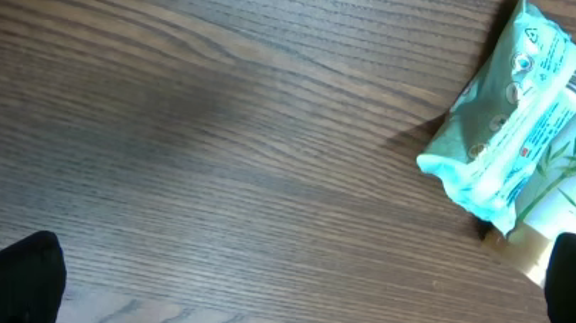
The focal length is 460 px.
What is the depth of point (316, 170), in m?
0.268
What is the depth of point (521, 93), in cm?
25.1
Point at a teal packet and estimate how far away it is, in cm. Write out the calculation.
Location: (521, 98)
Endpoints: (458, 202), (566, 33)
Span in the image = sqrt((566 - 458)^2 + (202 - 33)^2) = 201 px
Actual span ≈ 11.5 cm
Depth = focal length * actual span / span in the image = 460 * 11.5 / 201 = 26.3 cm
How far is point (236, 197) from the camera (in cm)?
26.1
